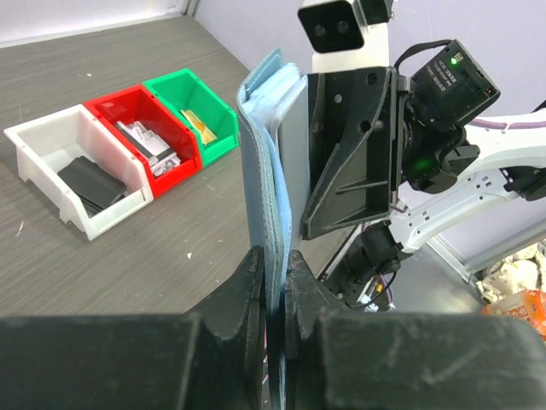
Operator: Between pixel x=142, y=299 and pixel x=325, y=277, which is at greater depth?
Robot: pixel x=325, y=277
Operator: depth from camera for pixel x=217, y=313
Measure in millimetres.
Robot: about 78mm
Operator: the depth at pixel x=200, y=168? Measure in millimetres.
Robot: about 687mm
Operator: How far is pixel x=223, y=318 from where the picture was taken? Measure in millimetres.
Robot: about 75mm
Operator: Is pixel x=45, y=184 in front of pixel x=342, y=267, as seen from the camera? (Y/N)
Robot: Y
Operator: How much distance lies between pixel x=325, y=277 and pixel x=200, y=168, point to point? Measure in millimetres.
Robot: about 316mm
